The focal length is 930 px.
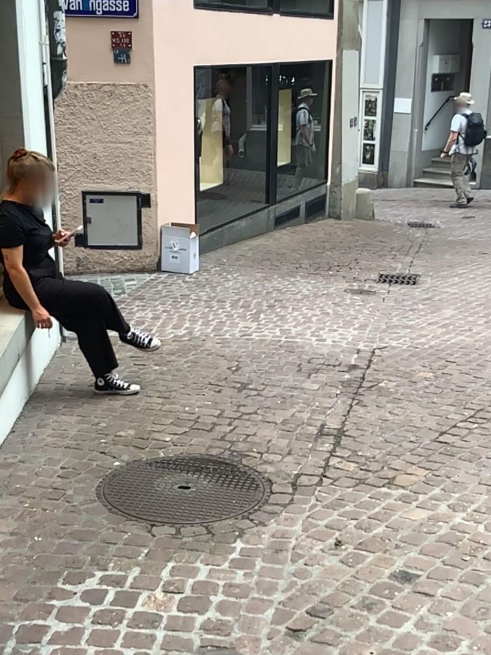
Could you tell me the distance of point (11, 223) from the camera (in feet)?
16.0

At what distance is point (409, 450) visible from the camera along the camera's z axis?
4280 mm

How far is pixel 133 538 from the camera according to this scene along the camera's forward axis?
3.46 m

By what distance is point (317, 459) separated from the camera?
423cm

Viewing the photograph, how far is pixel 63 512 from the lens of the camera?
12.0 ft

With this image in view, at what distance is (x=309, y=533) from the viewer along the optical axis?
349 centimetres

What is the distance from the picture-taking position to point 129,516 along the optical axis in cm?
365

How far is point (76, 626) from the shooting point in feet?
9.32
